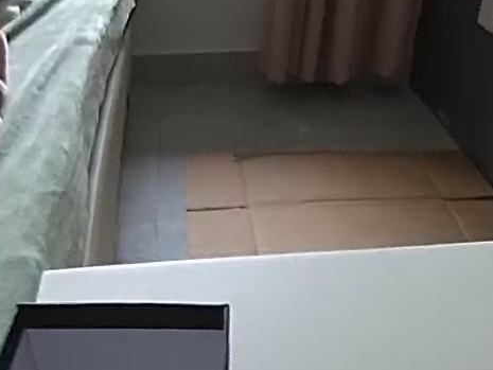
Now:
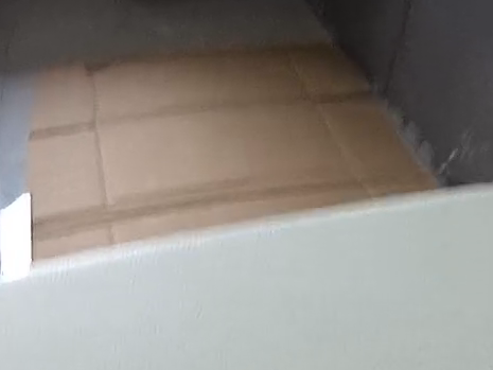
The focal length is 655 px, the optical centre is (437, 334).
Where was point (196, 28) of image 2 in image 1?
[334, 130]
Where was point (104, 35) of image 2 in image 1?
[250, 130]
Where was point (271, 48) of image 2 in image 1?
[403, 151]
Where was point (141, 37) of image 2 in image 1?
[284, 135]
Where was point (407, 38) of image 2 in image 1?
out of view
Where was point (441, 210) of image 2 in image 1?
out of view
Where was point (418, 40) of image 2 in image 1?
out of view
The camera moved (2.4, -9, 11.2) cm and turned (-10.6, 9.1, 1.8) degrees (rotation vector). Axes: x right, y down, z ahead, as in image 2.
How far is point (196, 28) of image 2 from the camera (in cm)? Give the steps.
In image 1: (334, 130)
Lens distortion: too large to triangulate
Depth ≈ 128.3 cm
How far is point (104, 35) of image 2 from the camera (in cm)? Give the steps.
In image 1: (250, 130)
Lens distortion: too large to triangulate
Depth ≈ 118.3 cm
